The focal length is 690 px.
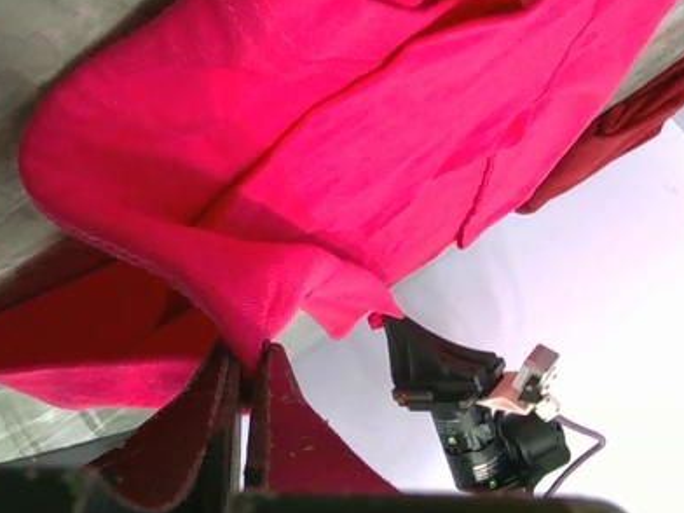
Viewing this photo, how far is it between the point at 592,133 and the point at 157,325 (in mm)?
540

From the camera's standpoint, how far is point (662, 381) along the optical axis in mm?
930

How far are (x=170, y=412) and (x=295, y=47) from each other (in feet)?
0.270

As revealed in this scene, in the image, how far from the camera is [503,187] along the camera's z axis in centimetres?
58.1

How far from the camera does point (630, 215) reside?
0.964 meters

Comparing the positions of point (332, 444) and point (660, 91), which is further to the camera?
point (660, 91)

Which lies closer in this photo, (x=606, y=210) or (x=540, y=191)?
(x=540, y=191)

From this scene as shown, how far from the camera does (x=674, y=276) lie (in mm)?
948

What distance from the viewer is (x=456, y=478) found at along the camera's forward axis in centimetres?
71.7

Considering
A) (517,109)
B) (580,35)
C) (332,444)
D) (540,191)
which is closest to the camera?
(332,444)

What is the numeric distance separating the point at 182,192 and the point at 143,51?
0.224 feet

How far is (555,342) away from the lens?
37.34 inches

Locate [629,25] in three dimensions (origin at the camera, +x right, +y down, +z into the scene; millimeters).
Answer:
(136, -110, 339)

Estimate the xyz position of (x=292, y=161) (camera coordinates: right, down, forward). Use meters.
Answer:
(-0.016, -0.030, 0.216)

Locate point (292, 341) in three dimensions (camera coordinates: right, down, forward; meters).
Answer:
(-0.055, 0.092, 0.740)

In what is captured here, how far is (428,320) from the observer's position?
96.5cm

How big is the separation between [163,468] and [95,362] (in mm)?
110

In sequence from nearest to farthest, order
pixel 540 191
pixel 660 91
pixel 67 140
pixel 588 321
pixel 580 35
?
pixel 67 140 → pixel 580 35 → pixel 660 91 → pixel 540 191 → pixel 588 321

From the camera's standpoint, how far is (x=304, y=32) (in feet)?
0.464

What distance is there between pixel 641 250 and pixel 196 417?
0.960 metres

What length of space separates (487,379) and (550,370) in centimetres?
6.1

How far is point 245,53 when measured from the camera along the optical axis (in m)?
0.132

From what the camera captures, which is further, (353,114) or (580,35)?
(580,35)
